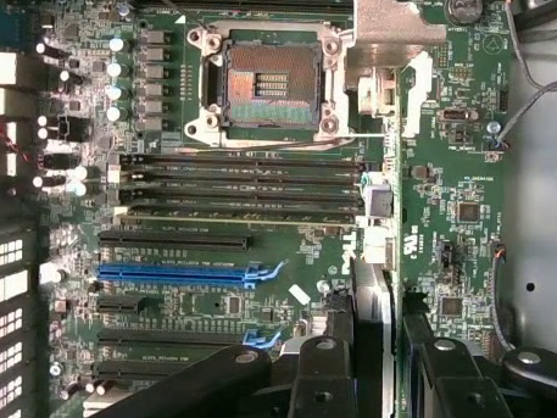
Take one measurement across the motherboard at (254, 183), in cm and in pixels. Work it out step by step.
Physical size: about 28.0 cm
Opposite edges: (33, 179), (502, 188)
Apparent size = sqrt((502 - 33)^2 + (188 - 179)^2) = 469 px
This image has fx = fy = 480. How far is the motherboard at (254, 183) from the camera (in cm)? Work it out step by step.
Distance = focal length * physical size / apparent size = 480 * 28.0 / 469 = 28.7 cm
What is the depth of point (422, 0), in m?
0.29
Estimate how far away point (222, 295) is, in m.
0.29
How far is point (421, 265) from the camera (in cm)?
29.3
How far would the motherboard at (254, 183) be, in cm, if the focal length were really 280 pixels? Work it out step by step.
Distance = focal length * physical size / apparent size = 280 * 28.0 / 469 = 16.7 cm
